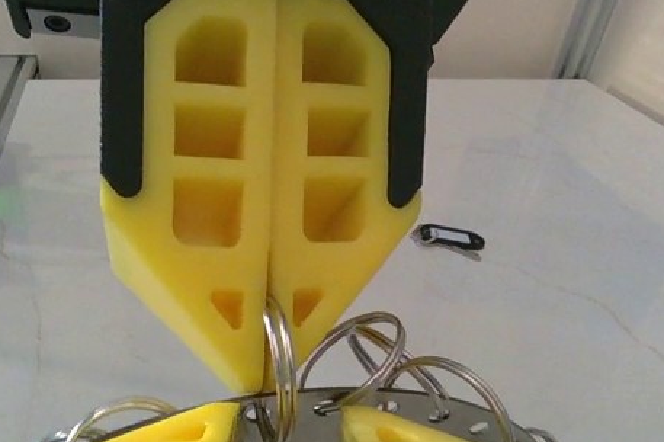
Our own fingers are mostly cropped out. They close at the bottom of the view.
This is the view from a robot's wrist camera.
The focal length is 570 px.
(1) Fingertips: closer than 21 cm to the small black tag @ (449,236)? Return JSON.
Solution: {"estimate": false}
